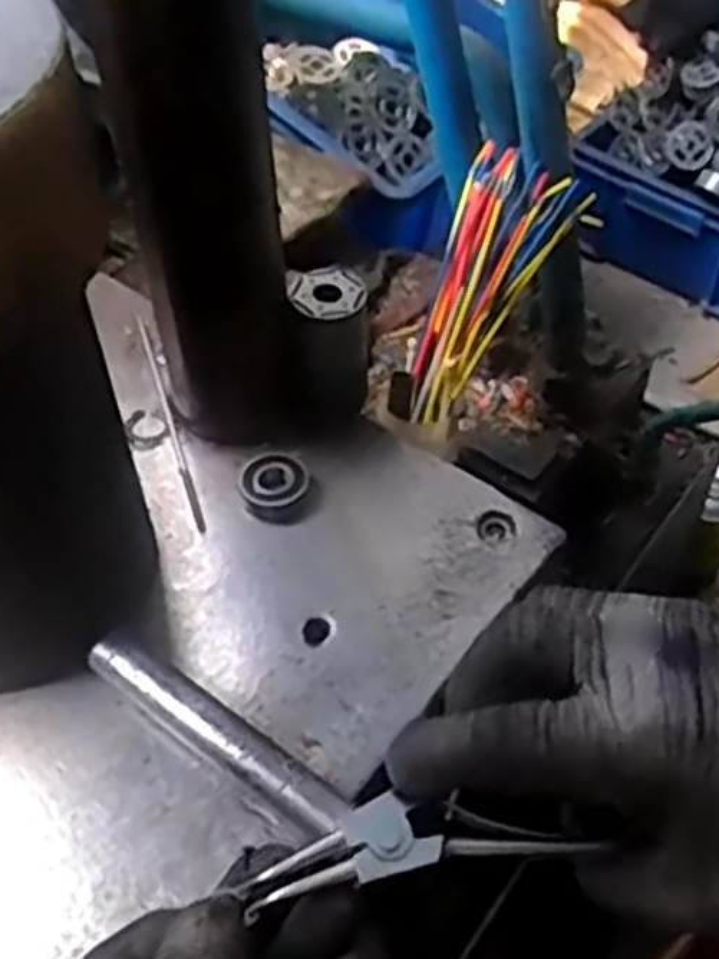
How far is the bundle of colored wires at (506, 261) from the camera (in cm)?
61.5
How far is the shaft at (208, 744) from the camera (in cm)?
43.2
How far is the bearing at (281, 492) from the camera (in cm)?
52.6
